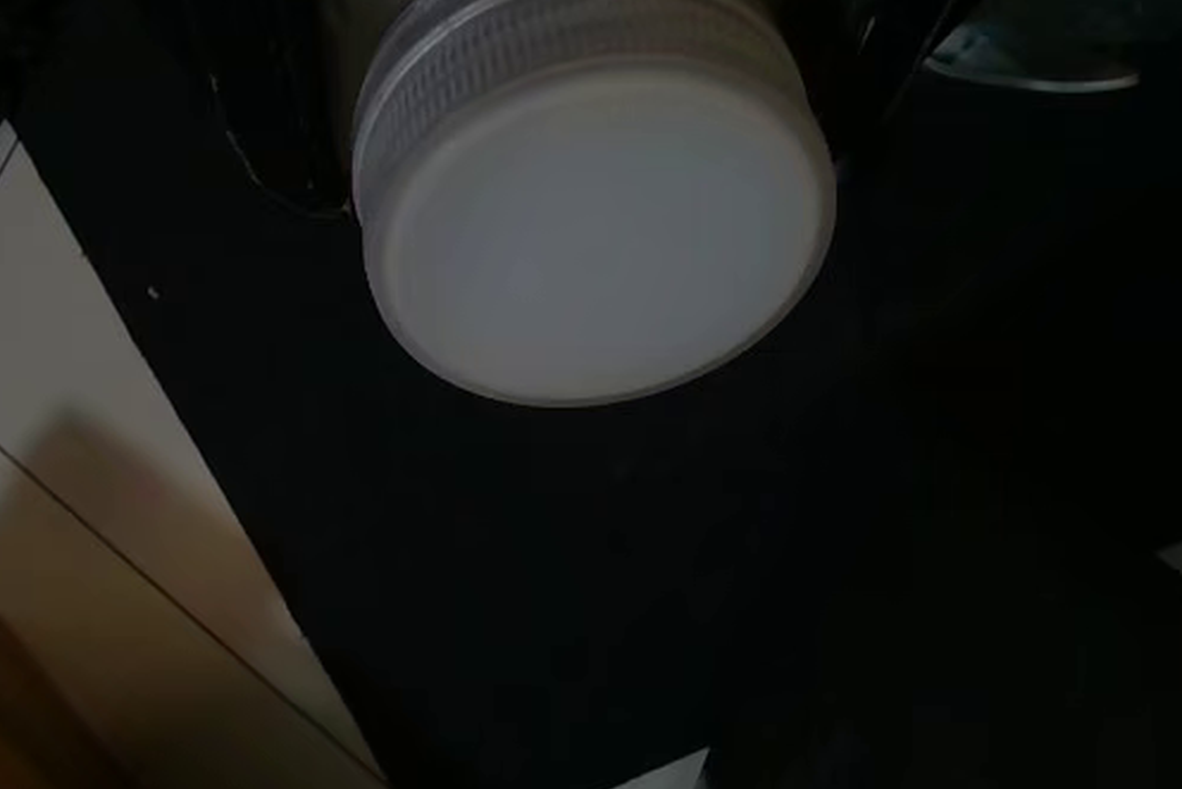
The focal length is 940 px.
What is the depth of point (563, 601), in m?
0.64
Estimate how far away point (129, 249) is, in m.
0.69
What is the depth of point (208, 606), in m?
0.71
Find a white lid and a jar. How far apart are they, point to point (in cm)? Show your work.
White lid: at (594, 194), depth ≈ 6.4 cm
Jar: at (585, 148), depth ≈ 6.1 cm
Difference across the image ≈ 0.3 cm
Depth difference = 6.4 - 6.1 = 0.3 cm
Total distance = √(difference across the image² + depth difference²) = √(0.3² + 0.3²) = 0.4 cm
